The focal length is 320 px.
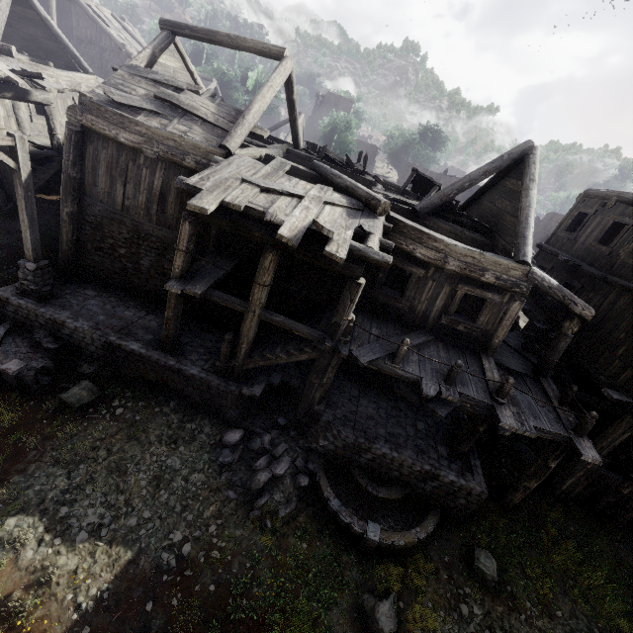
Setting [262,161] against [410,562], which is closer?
[410,562]

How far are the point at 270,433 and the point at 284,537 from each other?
270 centimetres

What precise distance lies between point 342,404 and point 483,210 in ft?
33.6

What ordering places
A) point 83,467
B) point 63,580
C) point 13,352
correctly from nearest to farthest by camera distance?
1. point 63,580
2. point 83,467
3. point 13,352

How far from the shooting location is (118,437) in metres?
8.84

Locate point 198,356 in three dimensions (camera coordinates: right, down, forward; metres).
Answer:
(-3.81, 1.29, 10.20)

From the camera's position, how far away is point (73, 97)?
1655cm

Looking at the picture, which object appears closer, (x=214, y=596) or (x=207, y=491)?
(x=214, y=596)

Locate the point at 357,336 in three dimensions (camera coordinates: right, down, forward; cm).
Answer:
(118, 58, 912)

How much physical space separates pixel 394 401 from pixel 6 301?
13.0 m

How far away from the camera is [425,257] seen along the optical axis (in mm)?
9359

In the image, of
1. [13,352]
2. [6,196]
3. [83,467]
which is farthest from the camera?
[6,196]

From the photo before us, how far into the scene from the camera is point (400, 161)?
57250 millimetres

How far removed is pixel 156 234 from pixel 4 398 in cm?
627

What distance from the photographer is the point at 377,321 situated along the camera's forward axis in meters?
10.2

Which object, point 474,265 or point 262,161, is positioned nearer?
point 474,265

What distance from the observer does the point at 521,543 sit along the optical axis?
9.58 metres

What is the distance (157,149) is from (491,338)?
1174 cm

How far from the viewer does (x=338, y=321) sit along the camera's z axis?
327 inches

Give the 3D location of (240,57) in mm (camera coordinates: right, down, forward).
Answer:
(-13559, -46350, 56719)

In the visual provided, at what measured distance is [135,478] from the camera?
8242 mm

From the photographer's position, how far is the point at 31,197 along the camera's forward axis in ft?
29.5

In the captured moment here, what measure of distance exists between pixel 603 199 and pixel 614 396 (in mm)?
9035
